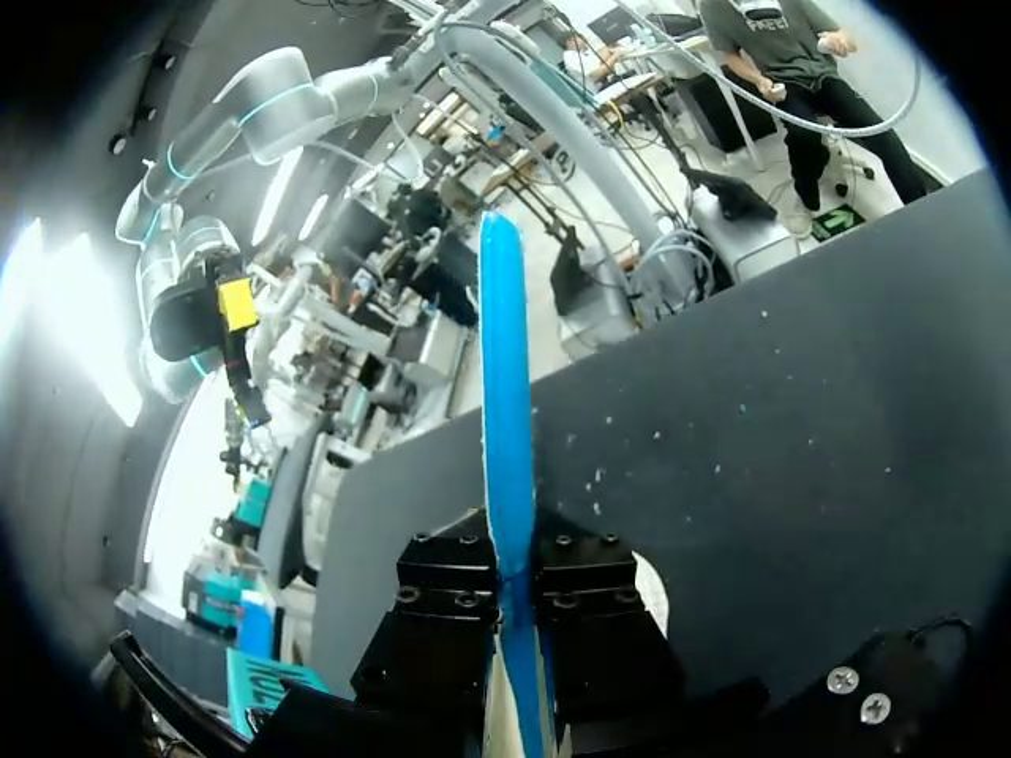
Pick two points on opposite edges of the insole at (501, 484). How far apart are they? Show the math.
True span ≈ 1.3 cm
Endpoints: (485, 486), (533, 483)
Span in pixels = √((533 − 485)² + (486 − 483)²) = 48 px
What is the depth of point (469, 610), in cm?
6.5
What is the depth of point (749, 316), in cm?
17.0
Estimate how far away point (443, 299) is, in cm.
210.7
